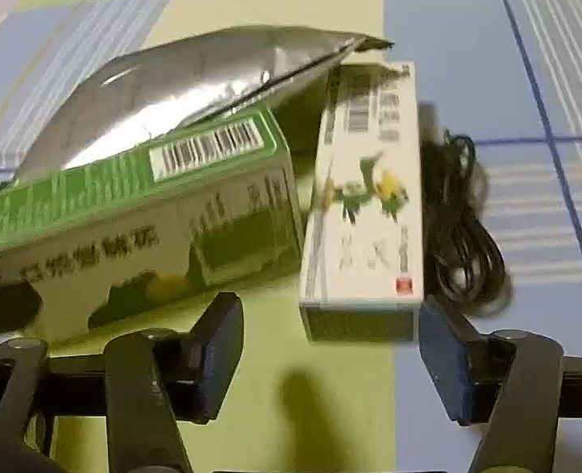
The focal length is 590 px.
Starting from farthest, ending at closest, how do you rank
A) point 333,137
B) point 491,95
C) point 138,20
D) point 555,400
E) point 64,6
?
point 64,6 → point 138,20 → point 491,95 → point 333,137 → point 555,400

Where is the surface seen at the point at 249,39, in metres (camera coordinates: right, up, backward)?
(-0.018, 0.080, -0.239)

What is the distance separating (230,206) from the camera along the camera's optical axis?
0.193 meters

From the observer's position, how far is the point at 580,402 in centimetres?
8.1

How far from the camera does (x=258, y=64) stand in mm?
227

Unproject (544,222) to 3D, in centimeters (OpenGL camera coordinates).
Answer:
(9.7, 0.4, -21.9)

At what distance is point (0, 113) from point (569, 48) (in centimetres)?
32.3

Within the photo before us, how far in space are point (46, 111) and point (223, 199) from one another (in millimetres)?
178

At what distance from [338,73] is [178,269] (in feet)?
0.359

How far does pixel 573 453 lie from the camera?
0.506ft

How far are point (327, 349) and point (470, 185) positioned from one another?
91 mm

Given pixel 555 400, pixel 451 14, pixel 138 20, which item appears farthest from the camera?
pixel 138 20

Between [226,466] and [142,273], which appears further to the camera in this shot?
[142,273]

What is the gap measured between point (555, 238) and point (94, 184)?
6.55 inches

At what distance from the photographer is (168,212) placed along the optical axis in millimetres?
187

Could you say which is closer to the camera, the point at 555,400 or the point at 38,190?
the point at 555,400

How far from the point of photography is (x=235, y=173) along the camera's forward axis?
0.612 ft

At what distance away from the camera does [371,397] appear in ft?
0.610

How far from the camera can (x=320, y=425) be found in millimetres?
182

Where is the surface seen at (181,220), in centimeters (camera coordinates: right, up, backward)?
(-3.5, 0.5, -19.0)

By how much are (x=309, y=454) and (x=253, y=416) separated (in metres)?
0.023

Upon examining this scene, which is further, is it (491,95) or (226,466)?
(491,95)

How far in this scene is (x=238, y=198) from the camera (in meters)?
0.192
